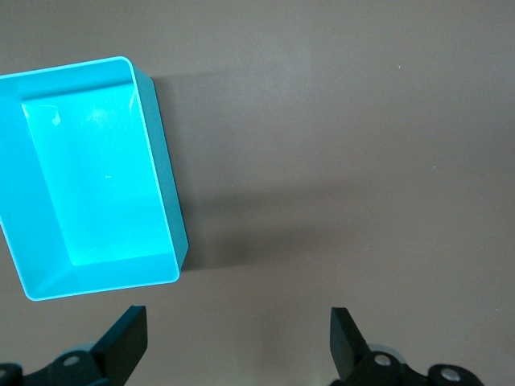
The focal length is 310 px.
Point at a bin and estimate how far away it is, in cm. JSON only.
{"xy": [89, 172], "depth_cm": 52.8}
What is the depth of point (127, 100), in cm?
50.1
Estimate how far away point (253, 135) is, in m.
0.514
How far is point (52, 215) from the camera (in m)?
0.537
